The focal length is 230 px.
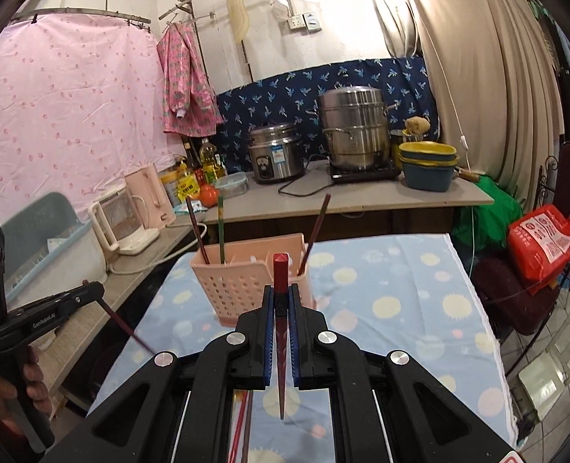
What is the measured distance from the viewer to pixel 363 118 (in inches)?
29.07

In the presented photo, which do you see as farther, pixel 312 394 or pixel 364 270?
pixel 364 270

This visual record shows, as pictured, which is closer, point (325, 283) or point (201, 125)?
point (325, 283)

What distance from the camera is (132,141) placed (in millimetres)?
886

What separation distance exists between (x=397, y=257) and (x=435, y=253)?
96mm

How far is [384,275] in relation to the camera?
1.437 ft

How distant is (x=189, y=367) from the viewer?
0.063 m

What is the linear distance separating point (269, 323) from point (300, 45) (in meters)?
1.409

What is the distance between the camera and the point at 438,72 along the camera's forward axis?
670 mm

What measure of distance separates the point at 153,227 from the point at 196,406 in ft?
2.815

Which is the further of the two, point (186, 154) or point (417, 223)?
point (186, 154)

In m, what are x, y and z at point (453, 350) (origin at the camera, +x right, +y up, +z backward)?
(0.254, -0.177, -0.248)

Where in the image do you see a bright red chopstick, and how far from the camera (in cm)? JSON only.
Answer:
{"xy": [281, 321], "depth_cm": 11.4}

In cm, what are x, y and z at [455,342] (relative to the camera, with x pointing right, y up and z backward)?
(26.3, -16.9, -25.7)

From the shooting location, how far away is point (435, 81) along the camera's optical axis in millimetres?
709

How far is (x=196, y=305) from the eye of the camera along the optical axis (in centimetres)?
47.7

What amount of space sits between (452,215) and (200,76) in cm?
135.6

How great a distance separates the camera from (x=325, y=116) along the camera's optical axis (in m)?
0.808
